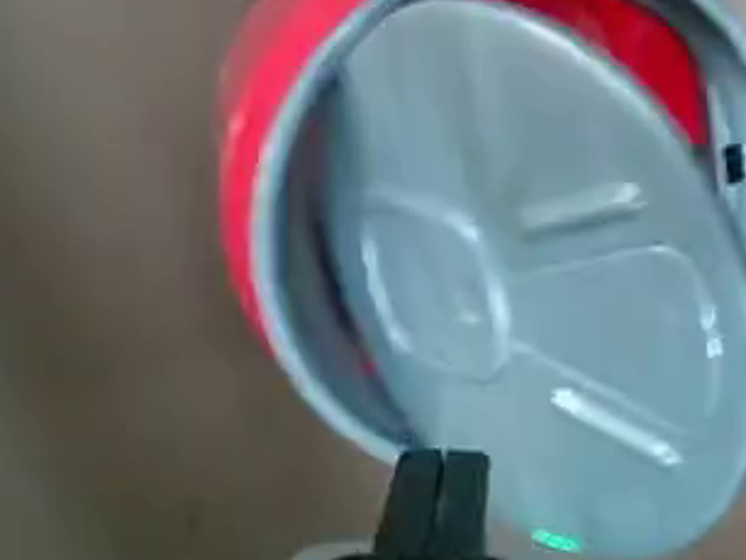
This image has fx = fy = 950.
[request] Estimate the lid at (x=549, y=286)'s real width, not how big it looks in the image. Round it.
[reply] about 11 centimetres
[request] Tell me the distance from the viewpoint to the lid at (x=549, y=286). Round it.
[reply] about 27 centimetres
